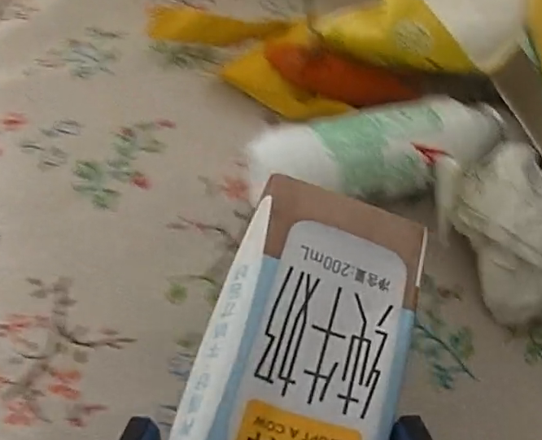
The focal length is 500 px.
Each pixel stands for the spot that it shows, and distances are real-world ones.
d(the spot at pixel (9, 325), the spot at pixel (249, 232)) - 10.1 centimeters
line length the spot at pixel (472, 6) to the spot at pixel (34, 75) - 21.3 centimeters
foreground pick, the spot at pixel (9, 325) vs the spot at pixel (137, 104) - The spot at pixel (9, 325)
distance from camera to the spot at pixel (249, 232) - 13.1 centimeters
